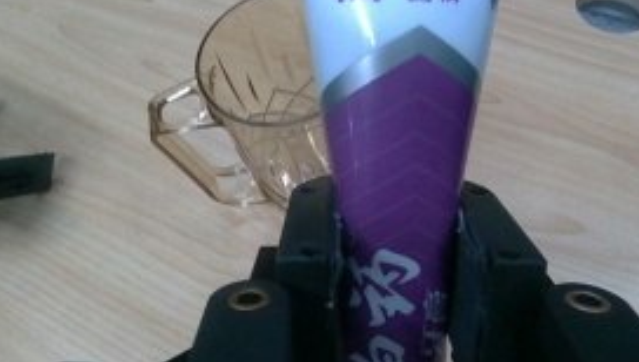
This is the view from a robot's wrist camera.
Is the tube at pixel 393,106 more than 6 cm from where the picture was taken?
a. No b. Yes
b
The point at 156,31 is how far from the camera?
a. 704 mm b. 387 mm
b
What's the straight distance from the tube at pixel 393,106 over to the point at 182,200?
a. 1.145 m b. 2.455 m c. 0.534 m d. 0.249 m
d
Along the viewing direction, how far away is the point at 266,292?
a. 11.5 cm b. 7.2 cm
b
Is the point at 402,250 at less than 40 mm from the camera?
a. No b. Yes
a
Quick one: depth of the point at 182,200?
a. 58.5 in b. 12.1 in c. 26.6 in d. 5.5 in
b
